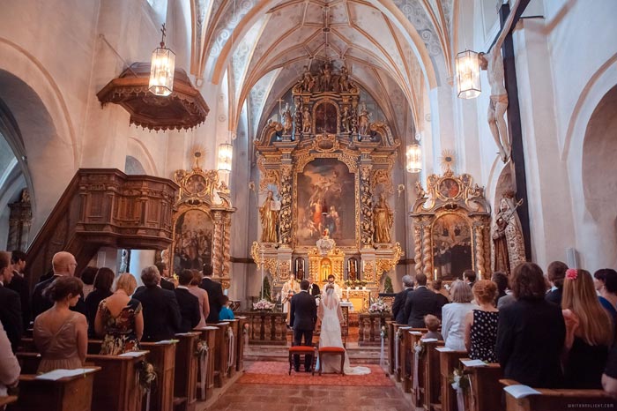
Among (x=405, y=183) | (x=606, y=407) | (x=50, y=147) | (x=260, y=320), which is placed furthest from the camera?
(x=405, y=183)

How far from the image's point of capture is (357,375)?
8016 mm

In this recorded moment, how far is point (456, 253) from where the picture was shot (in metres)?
13.0

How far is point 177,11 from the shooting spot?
1367 centimetres

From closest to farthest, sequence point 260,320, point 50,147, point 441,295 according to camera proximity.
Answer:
point 441,295
point 50,147
point 260,320

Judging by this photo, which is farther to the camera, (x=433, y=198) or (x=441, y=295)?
(x=433, y=198)

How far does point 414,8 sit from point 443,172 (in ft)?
17.3

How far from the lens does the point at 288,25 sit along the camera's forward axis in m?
18.3

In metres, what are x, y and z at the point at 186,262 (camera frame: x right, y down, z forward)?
(-3.54, 1.65, 13.75)

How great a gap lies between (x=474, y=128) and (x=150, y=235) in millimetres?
9219

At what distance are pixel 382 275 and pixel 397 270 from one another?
1667mm

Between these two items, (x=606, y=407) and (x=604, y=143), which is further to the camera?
(x=604, y=143)

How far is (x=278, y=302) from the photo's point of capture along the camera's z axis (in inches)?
693

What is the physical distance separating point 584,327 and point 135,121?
871 centimetres

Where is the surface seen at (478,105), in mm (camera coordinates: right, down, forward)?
(4614, -2721, 12891)

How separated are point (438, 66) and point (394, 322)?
30.2ft

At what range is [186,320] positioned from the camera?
5512 mm

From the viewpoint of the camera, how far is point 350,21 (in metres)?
18.2

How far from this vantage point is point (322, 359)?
8.02 meters

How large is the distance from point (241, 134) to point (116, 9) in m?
12.7

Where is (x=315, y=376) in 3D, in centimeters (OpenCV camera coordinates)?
(11, 281, 780)

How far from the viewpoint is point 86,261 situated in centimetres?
789

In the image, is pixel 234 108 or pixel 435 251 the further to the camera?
pixel 234 108
